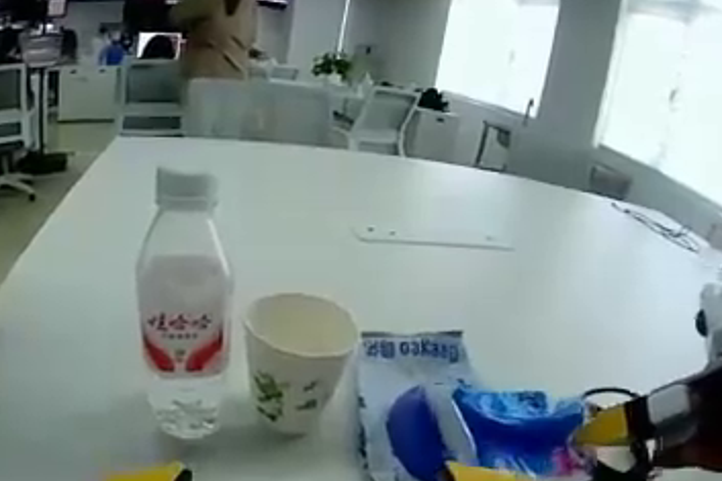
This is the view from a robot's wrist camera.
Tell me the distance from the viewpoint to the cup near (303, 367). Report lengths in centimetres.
Roughly 24.9 centimetres.
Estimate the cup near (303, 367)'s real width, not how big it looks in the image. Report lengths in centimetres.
Looks like 6.2 centimetres.
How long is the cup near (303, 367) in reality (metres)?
It's 0.097 metres long.
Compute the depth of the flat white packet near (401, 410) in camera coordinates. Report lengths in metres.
About 0.300 metres from the camera.
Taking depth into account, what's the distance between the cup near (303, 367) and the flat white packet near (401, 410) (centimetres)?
Looks like 9.6 centimetres.
